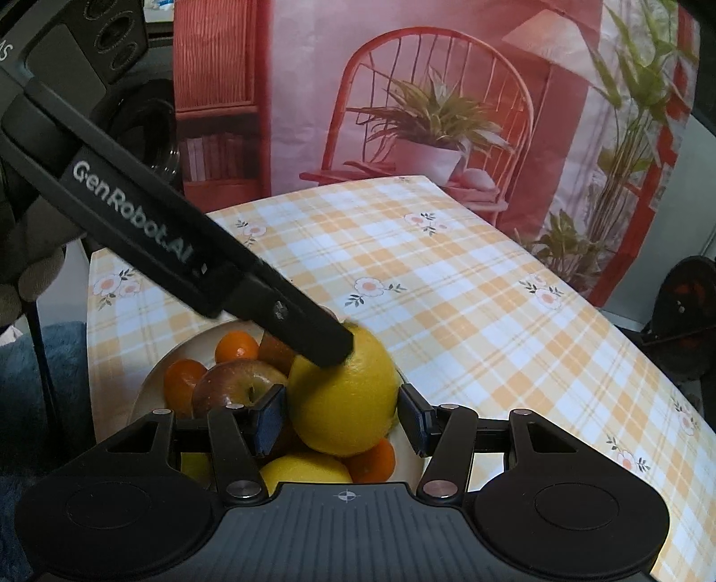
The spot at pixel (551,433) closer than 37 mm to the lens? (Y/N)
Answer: N
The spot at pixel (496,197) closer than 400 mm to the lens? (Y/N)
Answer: N
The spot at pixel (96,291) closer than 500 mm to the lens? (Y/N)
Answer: Y
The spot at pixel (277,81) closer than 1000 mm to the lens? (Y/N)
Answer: Y
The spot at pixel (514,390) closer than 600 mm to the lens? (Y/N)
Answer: Y
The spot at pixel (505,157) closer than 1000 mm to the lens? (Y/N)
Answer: Y
